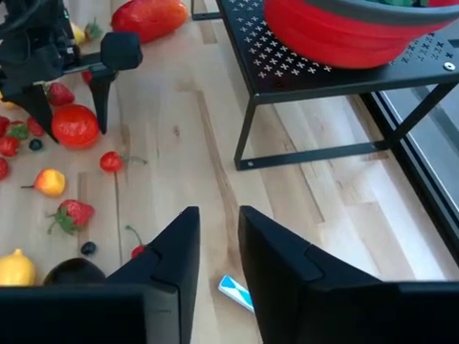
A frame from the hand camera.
gripper advance to level with the red bowl located at (338, 41)	163 mm
offset from gripper axis to the red bowl located at (338, 41)	right: 100 mm, then up: 66 mm
lateral correction for the black perforated stand located at (285, 77)	right
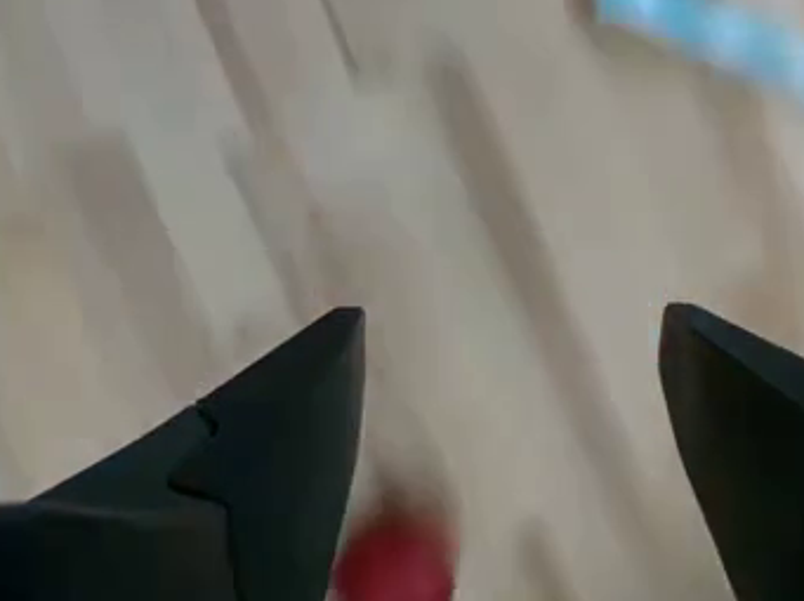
gripper advance to level with the red fruit located at (394, 571)	118 mm
offset from gripper axis to the red fruit located at (394, 571)	left: 32 mm, then down: 162 mm
